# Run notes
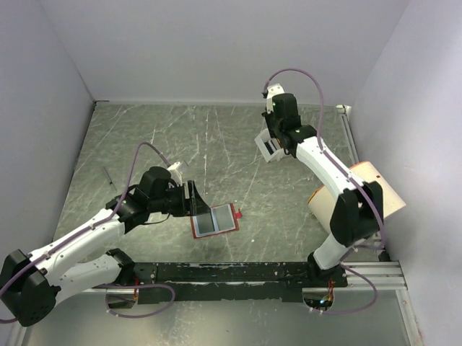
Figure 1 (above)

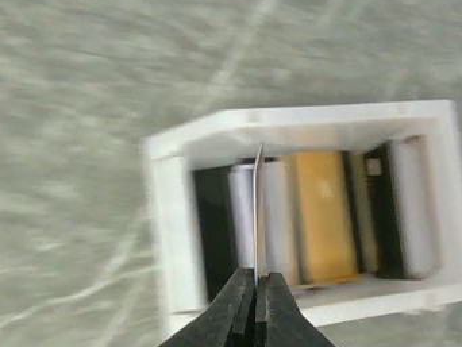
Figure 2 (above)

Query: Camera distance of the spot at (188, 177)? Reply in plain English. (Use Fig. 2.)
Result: I'd estimate 315 millimeters.
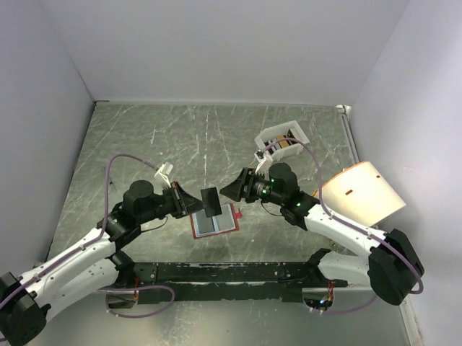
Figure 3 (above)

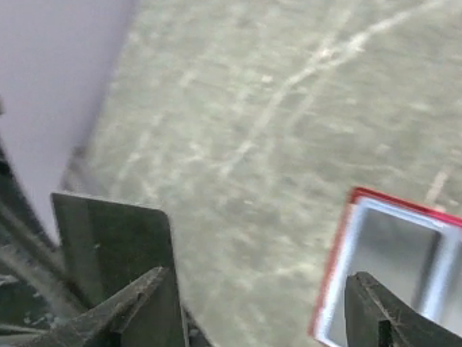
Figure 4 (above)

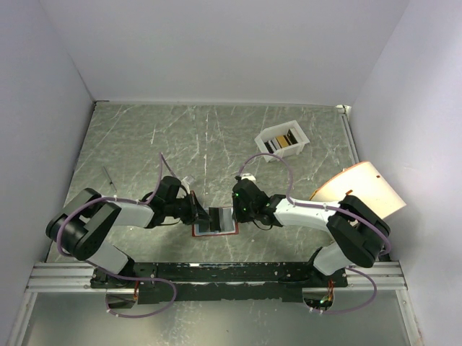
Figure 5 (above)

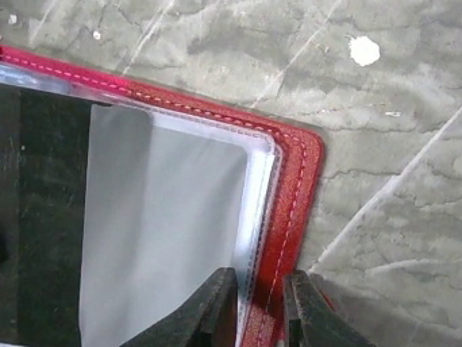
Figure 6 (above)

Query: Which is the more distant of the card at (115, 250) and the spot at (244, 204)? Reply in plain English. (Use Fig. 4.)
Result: The spot at (244, 204) sits farther back.
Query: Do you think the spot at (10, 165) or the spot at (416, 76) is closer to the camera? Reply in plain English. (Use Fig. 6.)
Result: The spot at (416, 76) is closer to the camera.
